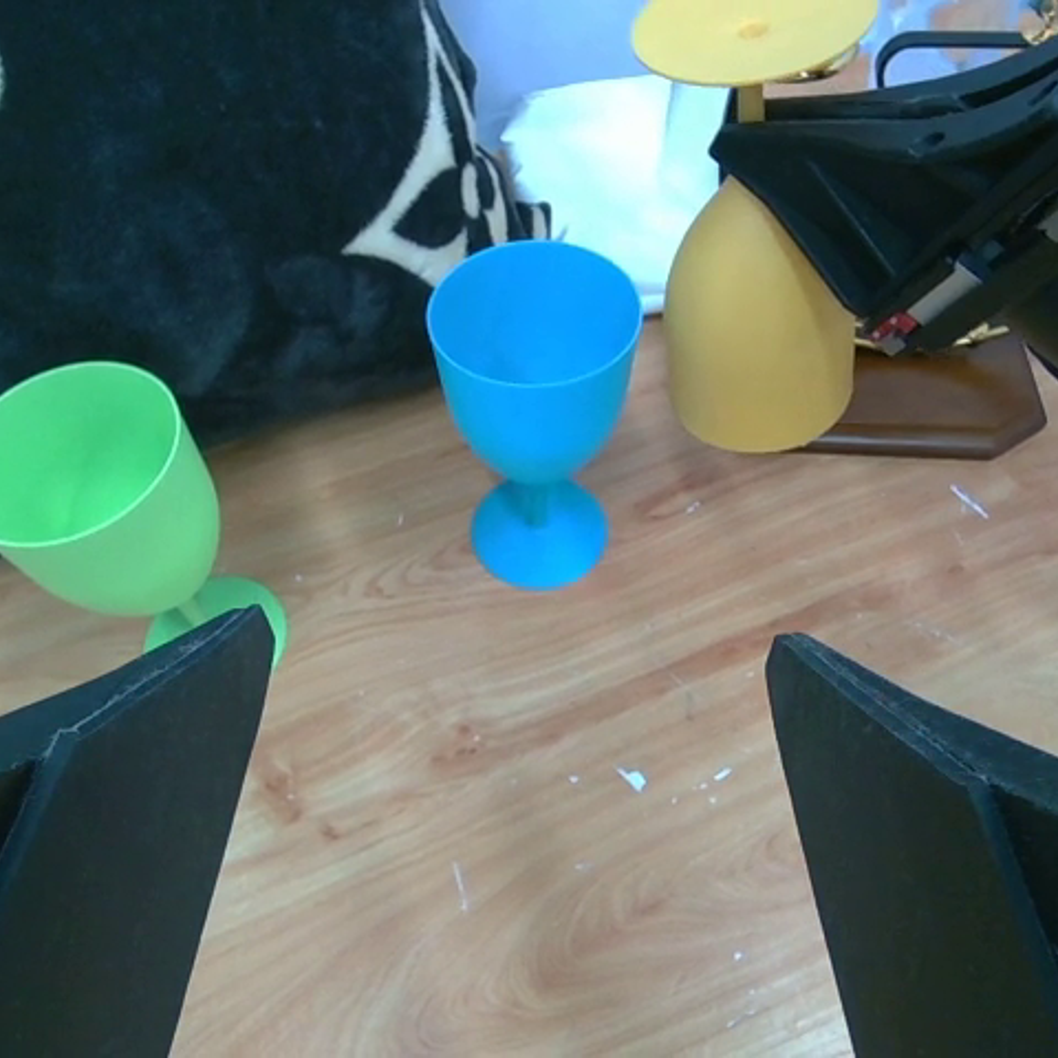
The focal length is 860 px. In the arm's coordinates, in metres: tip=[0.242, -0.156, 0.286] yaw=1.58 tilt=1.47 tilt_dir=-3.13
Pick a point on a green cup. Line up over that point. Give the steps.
Green cup: pixel (78, 474)
Spot straight below the gripper: (536, 931)
Offset right in the picture ≈ -0.195 m
Offset up in the picture ≈ 0.153 m
Picture right, in the arm's axes = (cos(yaw), sin(yaw)) = (cos(1.58), sin(1.58)) = (-0.009, 1.000)
Picture up, in the arm's axes = (-sin(yaw), cos(yaw)) = (-1.000, -0.009)
Move = offset right · picture right + offset up · picture up = -0.195 · (-0.009, 1.000) + 0.153 · (-1.000, -0.009) = (-0.151, -0.196) m
New position = tip + move = (0.242, -0.156) + (-0.151, -0.196) = (0.091, -0.352) m
Length of the move = √((-0.151)² + (-0.196)²) = 0.247 m
Already lined up (within 0.02 m)? 0.247 ≥ 0.02, so no
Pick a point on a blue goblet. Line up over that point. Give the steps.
Blue goblet: pixel (534, 320)
Spot straight below the gripper: (536, 931)
Offset right in the picture ≈ -0.003 m
Offset up in the picture ≈ 0.228 m
Picture right, in the arm's axes = (cos(yaw), sin(yaw)) = (cos(1.58), sin(1.58)) = (-0.009, 1.000)
Picture up, in the arm's axes = (-sin(yaw), cos(yaw)) = (-1.000, -0.009)
Move = offset right · picture right + offset up · picture up = -0.003 · (-0.009, 1.000) + 0.228 · (-1.000, -0.009) = (-0.228, -0.005) m
New position = tip + move = (0.242, -0.156) + (-0.228, -0.005) = (0.014, -0.161) m
Length of the move = √((-0.228)² + (-0.005)²) = 0.228 m
Already lined up (within 0.02 m)? 0.228 ≥ 0.02, so no
